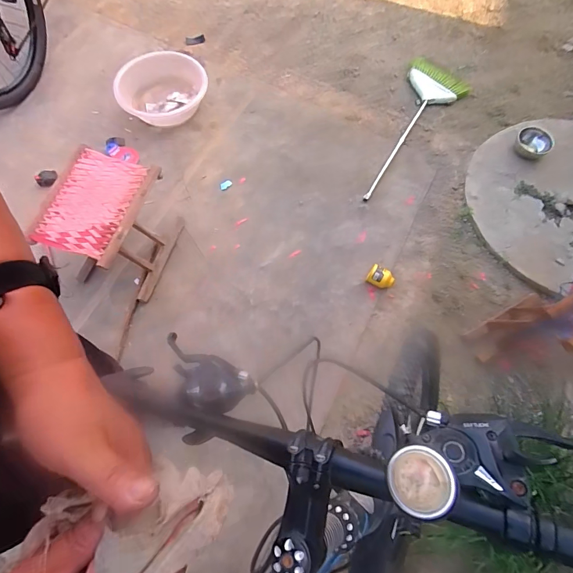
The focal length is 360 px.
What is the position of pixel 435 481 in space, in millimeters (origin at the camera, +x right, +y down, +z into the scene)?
(100, 131, 242)

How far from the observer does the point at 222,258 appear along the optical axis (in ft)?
3.883

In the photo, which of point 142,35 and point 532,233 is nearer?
point 532,233

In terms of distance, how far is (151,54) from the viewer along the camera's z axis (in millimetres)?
1379

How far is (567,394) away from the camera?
3.309 feet

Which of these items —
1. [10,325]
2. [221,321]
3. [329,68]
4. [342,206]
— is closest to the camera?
[10,325]

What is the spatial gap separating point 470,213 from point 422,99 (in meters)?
0.537

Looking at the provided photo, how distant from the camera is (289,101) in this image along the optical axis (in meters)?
1.449

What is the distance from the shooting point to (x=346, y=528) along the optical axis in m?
0.372

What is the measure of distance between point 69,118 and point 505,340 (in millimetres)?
1719

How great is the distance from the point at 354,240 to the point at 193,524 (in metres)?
1.100

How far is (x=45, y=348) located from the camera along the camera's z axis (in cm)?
24.9

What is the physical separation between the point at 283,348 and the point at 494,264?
0.768m

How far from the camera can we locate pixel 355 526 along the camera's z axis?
37.4cm

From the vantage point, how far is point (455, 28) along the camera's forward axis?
157.6 cm

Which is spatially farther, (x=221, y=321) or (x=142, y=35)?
(x=142, y=35)

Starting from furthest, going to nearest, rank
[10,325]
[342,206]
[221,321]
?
[342,206]
[221,321]
[10,325]

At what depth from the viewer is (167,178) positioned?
1.326 meters

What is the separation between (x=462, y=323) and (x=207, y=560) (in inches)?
38.44

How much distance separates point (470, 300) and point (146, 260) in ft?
3.461

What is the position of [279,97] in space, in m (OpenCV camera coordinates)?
(-0.029, -0.759, 1.445)

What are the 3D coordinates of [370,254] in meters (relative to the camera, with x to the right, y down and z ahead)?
(0.286, -0.110, 1.226)

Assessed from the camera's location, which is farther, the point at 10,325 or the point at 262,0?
the point at 262,0
